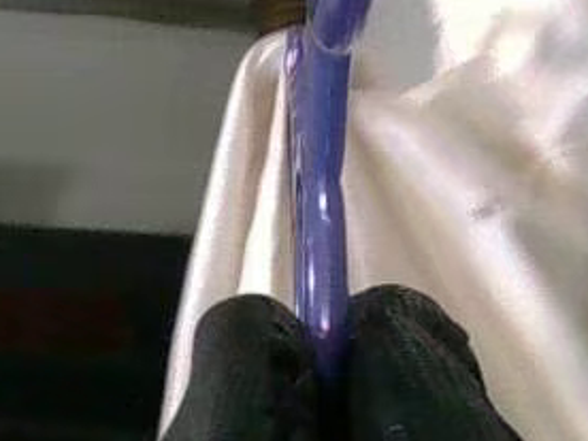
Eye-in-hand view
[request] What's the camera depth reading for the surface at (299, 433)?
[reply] approximately 7.2 cm
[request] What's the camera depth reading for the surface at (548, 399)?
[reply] approximately 20.2 cm
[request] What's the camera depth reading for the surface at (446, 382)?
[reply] approximately 7.4 cm
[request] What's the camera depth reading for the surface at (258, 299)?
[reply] approximately 8.8 cm
